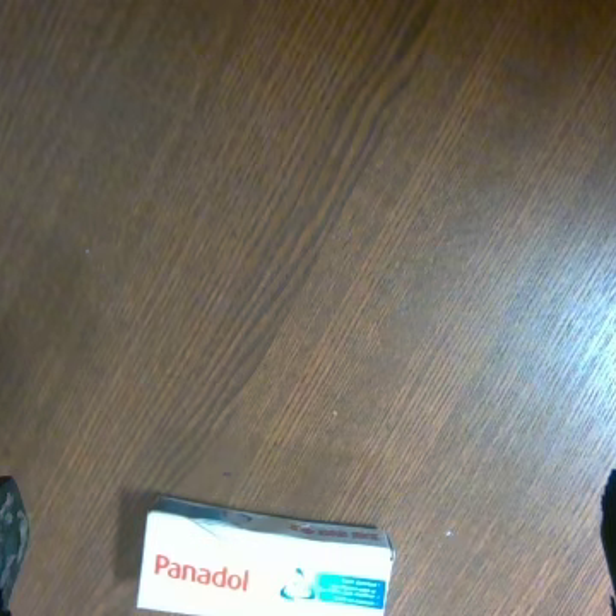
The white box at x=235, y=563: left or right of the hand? Left
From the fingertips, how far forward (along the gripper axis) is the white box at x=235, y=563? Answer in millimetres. Roughly 121 millimetres
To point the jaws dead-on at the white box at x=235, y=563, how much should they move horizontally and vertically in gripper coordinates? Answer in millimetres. Left: 29 millimetres and down: 154 millimetres
